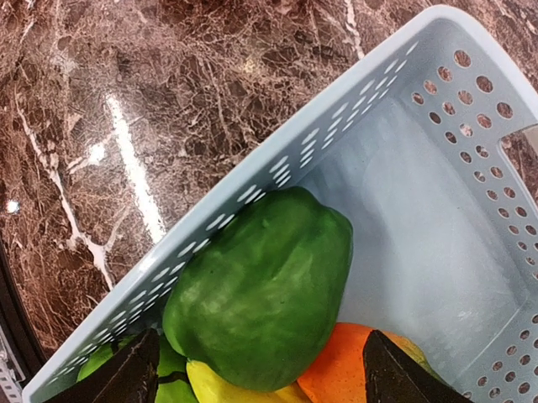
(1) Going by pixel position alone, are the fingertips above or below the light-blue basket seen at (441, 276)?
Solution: The fingertips appear below the light-blue basket seen at (441, 276) in the frame.
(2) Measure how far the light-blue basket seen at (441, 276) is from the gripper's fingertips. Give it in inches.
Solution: The gap is 5.1 in.
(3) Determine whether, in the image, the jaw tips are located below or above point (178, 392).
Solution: The jaw tips appear above point (178, 392) in the image.
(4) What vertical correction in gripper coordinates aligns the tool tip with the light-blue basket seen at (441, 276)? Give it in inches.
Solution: Move the gripper 0.9 in down.
